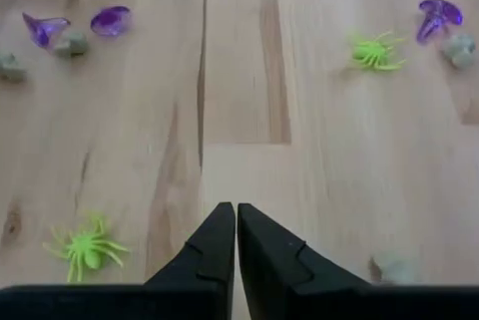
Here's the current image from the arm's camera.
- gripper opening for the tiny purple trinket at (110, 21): 2.1 cm
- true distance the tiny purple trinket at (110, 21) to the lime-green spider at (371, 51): 14.8 cm
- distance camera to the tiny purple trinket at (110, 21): 18.6 cm
